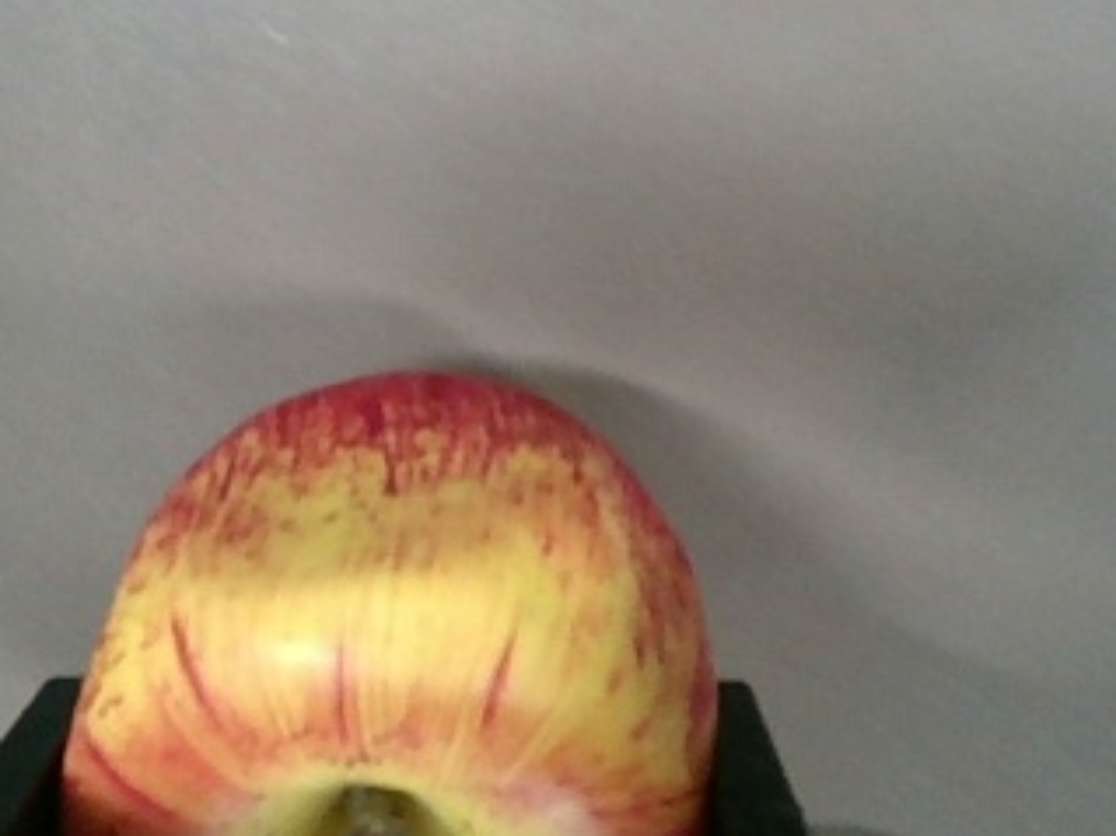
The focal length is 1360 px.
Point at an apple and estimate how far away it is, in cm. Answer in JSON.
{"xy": [386, 750], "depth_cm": 11.7}
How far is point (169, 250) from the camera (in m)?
0.19
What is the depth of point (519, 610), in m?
0.12
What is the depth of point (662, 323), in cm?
18.0
